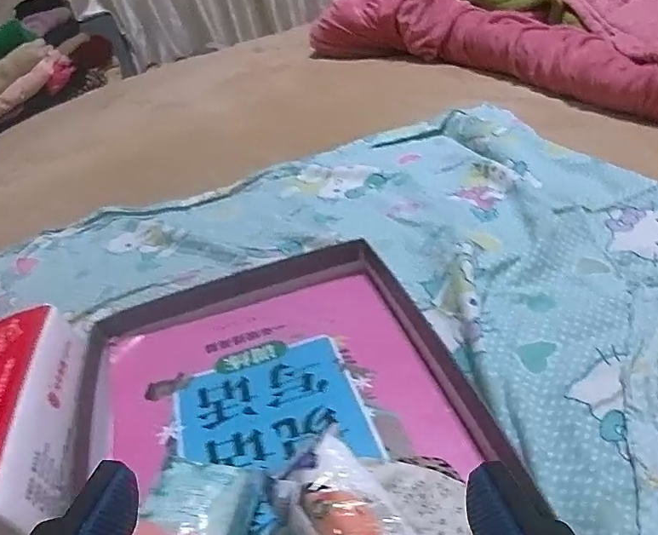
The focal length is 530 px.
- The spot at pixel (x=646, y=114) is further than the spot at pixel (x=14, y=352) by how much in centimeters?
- Around 29.4cm, I think.
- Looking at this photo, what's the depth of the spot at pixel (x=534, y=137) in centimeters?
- The depth is 54.3cm.
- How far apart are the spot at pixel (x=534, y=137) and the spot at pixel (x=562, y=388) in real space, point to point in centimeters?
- I'd say 35.1cm.
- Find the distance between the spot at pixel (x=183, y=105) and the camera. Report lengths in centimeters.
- Its depth is about 107.4cm.
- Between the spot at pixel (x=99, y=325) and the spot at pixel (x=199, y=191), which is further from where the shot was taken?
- The spot at pixel (x=199, y=191).
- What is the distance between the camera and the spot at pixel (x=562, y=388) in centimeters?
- I'd say 28.0cm.
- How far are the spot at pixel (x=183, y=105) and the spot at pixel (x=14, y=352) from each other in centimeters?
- Best guess: 89.1cm.
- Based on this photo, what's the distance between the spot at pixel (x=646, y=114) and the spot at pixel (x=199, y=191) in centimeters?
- Best guess: 59.3cm.
